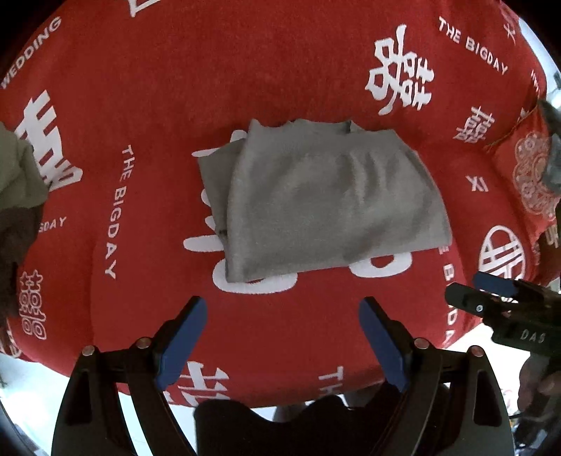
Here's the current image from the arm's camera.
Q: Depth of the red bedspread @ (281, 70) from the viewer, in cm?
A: 27.9 centimetres
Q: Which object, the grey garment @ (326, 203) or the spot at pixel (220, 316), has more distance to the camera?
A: The grey garment @ (326, 203)
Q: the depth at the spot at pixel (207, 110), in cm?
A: 32.5 centimetres
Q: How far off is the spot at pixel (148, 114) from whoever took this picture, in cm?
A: 29.9 centimetres
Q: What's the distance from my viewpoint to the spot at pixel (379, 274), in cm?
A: 31.4 centimetres
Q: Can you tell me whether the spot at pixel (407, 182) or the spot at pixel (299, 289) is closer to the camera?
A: The spot at pixel (299, 289)
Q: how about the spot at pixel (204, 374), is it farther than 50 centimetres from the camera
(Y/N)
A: N
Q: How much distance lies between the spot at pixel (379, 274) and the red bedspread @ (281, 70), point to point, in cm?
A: 36.8 centimetres
